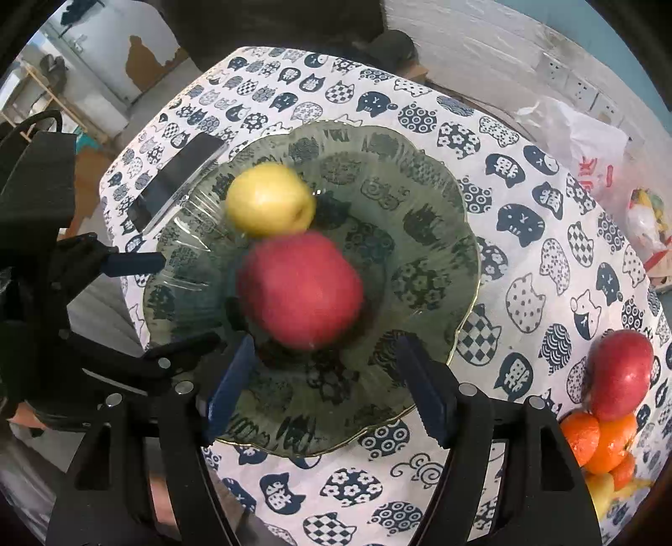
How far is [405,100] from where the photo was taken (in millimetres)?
217

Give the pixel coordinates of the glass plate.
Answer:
(424, 197)

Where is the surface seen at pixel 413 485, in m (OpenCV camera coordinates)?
(0.063, 0.150, 0.128)

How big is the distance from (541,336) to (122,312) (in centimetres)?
75.0

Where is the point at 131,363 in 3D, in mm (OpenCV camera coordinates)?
(-98, 47, 99)

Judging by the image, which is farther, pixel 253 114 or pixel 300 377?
pixel 253 114

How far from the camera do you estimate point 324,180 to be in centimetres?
22.4

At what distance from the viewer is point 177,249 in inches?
8.22

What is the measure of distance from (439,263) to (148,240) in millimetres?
304

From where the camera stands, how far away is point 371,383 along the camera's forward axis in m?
0.152

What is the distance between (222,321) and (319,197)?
13.8 centimetres

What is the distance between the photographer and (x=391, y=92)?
224 mm

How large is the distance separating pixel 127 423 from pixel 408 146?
8.70 inches

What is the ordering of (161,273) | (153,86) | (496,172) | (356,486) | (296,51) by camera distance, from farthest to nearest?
(153,86)
(296,51)
(161,273)
(496,172)
(356,486)

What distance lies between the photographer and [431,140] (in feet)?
0.674

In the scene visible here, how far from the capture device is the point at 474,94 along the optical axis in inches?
22.15

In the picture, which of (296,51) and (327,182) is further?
(296,51)

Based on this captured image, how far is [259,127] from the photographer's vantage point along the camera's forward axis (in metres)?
0.288
